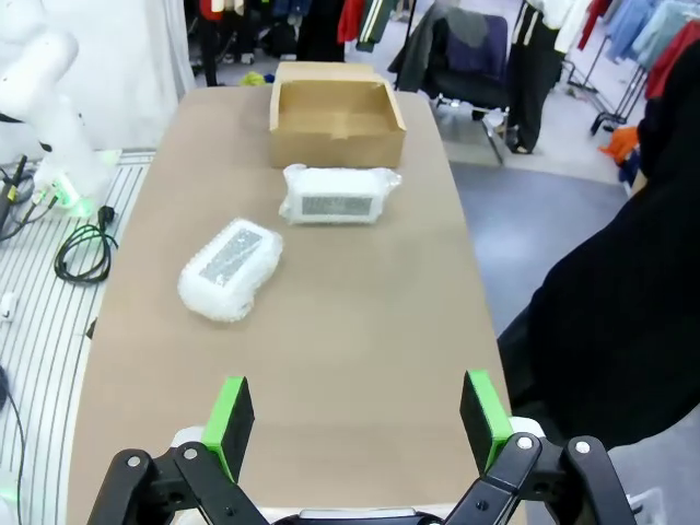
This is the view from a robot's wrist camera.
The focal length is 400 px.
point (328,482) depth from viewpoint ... 427 millimeters
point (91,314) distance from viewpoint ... 651 millimeters
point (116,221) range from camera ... 780 millimeters
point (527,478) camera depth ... 86 millimeters
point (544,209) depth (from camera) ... 2074 millimeters
